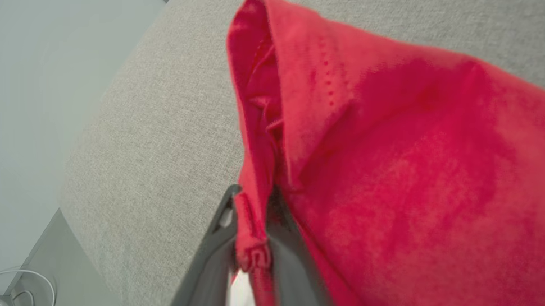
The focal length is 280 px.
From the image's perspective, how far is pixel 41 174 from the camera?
0.825 m

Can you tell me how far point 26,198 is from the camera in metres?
0.808

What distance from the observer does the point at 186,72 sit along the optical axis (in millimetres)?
299

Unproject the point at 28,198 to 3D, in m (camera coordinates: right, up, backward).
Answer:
(-0.800, -0.147, -0.810)

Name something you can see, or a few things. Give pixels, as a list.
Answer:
- garment [417, 193]

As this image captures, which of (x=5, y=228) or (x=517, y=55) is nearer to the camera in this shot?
(x=517, y=55)

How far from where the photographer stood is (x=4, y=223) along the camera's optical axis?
2.576 feet

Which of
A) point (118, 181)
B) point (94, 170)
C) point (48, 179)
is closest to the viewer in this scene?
point (118, 181)

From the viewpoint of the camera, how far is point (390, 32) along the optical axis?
196 millimetres

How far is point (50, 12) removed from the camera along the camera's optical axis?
2.521 ft

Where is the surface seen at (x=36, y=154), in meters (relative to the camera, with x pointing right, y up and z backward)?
(-0.757, -0.004, -0.803)

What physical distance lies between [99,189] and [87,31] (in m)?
0.824

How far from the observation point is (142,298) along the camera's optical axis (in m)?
0.194

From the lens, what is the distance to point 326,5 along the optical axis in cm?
24.2

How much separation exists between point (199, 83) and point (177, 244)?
157 millimetres

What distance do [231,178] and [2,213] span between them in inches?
40.91

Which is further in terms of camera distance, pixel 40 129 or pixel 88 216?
pixel 40 129

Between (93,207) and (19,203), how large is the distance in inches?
32.90
